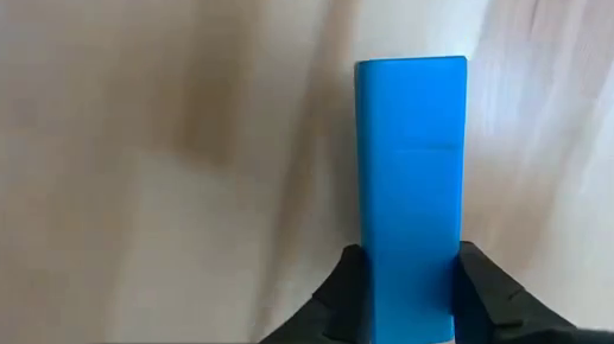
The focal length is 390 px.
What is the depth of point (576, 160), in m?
0.11
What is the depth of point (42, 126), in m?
0.11
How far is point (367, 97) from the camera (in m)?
0.08
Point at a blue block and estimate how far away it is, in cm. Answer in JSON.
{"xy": [410, 89], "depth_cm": 8.3}
